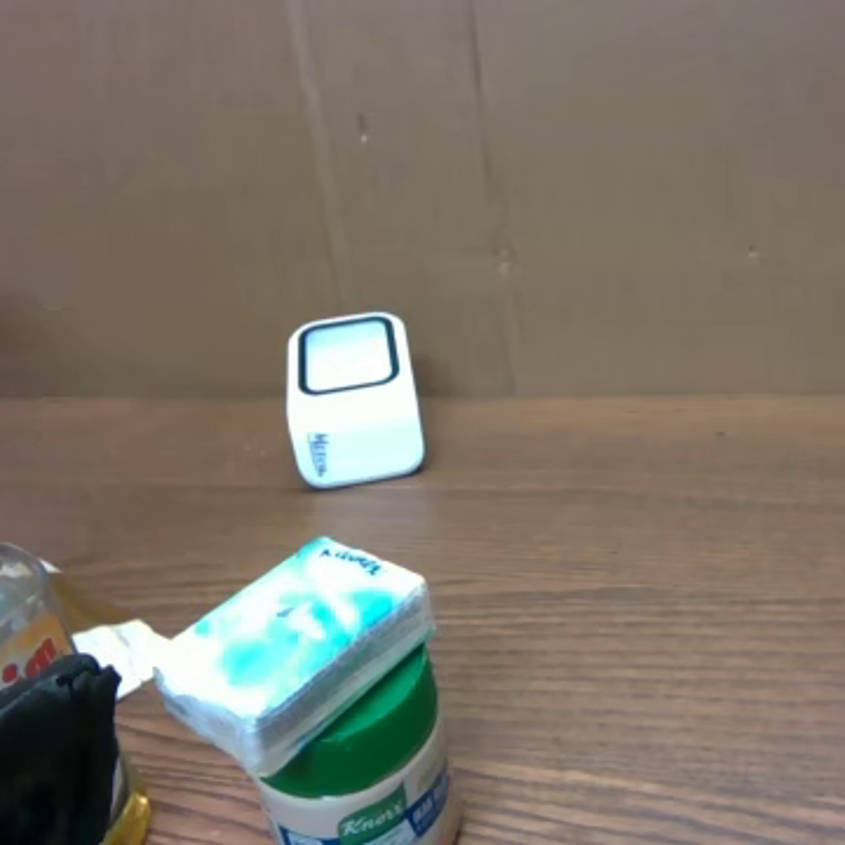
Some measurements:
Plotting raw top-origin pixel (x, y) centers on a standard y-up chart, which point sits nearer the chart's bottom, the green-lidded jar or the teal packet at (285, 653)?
The teal packet
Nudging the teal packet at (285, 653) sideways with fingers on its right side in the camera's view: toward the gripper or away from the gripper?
Away from the gripper
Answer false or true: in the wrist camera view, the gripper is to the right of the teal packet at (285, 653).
True
